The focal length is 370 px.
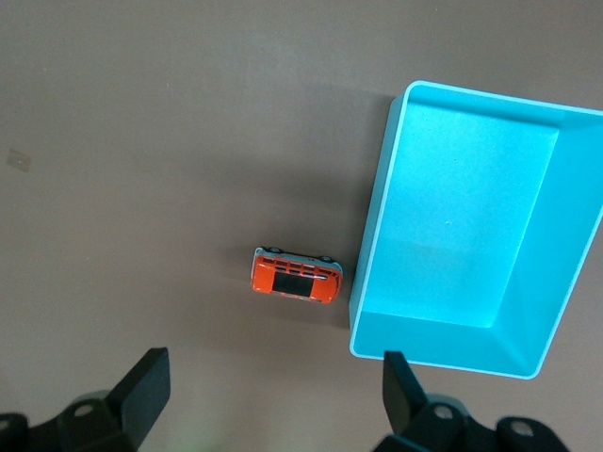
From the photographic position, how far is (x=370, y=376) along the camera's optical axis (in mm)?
564

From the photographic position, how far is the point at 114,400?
11.4 centimetres

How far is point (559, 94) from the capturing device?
448mm

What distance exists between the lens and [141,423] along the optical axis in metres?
0.12

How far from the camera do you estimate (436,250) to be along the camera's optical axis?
506 millimetres

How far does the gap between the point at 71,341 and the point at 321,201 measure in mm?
440

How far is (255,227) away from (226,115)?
0.15 m

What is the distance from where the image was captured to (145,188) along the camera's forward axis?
48.8cm

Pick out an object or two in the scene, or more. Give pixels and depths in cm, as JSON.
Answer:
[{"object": "blue box", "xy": [374, 226], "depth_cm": 38.9}, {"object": "small orange-red bus", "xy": [296, 277], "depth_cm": 46.5}]

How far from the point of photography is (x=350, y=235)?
19.81 inches

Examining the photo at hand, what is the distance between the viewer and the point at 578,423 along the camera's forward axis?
0.58 m

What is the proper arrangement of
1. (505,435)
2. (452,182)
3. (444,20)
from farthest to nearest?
(452,182)
(444,20)
(505,435)

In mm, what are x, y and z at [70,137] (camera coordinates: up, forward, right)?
(117, 471, -305)

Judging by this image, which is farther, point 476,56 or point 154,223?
point 154,223

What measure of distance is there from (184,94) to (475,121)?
368 millimetres

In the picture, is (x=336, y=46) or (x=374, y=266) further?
(x=374, y=266)

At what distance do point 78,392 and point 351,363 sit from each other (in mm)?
441

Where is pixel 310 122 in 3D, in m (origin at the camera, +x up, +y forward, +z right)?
(0.133, 0.462, 0.008)
